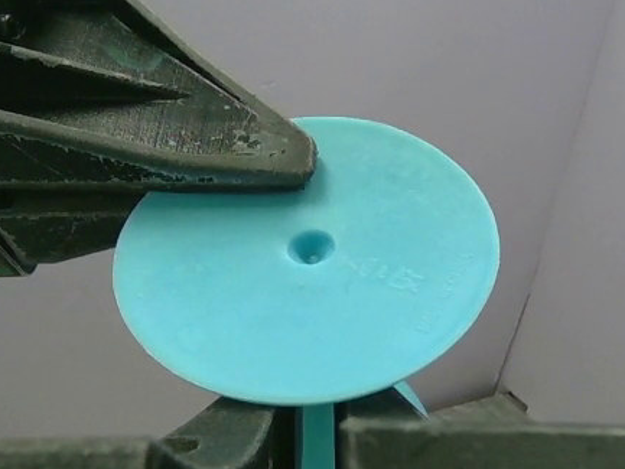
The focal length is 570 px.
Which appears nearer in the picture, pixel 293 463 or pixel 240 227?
pixel 293 463

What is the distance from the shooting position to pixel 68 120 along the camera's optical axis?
0.426 feet

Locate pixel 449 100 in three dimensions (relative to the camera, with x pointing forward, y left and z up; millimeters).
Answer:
(656, -159, 154)

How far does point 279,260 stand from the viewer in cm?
11.1

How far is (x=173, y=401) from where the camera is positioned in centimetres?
65.1

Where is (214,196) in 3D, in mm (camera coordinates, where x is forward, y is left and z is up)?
(124, 21, 8)

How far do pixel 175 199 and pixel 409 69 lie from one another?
0.54 meters

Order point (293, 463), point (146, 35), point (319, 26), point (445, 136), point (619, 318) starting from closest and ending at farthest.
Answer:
point (293, 463) → point (146, 35) → point (319, 26) → point (445, 136) → point (619, 318)

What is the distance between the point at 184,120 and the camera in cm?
12.9

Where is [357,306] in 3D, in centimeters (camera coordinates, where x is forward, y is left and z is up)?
(10.2, -0.8, -1.3)

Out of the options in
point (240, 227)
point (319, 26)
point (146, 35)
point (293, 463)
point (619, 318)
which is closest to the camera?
point (293, 463)

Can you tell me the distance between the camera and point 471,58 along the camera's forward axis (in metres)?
0.65

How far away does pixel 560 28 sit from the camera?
2.242 ft

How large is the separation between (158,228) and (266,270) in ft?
0.09

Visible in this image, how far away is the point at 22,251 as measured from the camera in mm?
151

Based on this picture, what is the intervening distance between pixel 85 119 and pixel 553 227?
798 millimetres

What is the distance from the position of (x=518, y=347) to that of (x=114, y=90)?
0.88 m

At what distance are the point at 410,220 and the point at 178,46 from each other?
72mm

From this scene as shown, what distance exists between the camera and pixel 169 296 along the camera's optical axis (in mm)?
105

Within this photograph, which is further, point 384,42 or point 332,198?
point 384,42

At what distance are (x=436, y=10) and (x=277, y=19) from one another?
179mm

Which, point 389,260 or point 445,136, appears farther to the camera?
point 445,136

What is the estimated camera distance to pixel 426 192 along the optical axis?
4.74 inches
